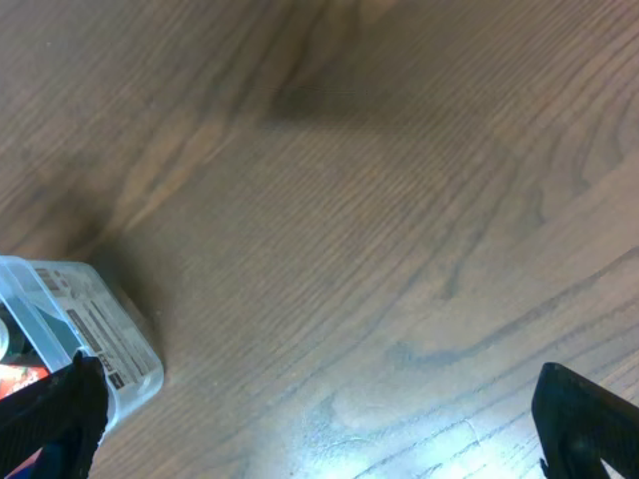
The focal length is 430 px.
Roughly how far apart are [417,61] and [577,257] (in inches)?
6.47

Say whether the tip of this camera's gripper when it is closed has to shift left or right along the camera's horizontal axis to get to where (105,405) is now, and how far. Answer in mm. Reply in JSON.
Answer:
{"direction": "left", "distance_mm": 47}

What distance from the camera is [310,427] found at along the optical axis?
0.291m

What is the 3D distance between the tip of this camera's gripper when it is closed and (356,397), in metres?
0.207

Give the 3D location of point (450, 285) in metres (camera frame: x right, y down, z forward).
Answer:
(0.086, 0.030, 0.282)

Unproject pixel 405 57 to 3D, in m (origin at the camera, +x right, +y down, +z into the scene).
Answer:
(0.058, -0.122, 0.290)

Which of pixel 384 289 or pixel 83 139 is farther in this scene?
pixel 83 139

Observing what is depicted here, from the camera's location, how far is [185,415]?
301 mm

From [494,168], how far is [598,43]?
0.104 metres

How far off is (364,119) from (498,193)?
0.101 meters

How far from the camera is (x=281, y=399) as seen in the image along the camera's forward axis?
0.962 ft

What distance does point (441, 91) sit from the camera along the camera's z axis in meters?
0.286

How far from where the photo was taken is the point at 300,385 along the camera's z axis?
0.292 meters

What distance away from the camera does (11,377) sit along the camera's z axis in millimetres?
272

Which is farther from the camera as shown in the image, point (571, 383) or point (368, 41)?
point (368, 41)

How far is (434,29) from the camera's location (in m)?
0.288

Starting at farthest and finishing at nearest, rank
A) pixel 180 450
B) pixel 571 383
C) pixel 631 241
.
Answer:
pixel 180 450
pixel 631 241
pixel 571 383

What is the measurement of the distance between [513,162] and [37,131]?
340 mm

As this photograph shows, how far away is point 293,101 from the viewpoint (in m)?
0.298

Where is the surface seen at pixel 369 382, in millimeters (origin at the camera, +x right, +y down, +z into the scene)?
(33, 95, 287)

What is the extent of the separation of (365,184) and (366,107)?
2.07 inches

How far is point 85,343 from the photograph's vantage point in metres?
0.241

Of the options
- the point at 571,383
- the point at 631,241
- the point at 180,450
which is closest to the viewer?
the point at 571,383

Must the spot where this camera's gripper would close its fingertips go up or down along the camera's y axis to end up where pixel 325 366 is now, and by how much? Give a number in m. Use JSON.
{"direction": "down", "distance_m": 0.051}

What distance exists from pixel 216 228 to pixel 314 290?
0.081 metres

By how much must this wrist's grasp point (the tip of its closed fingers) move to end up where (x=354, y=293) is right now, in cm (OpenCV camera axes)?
(2.4, 0.2, 19.5)

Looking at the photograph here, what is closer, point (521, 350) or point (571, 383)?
point (571, 383)
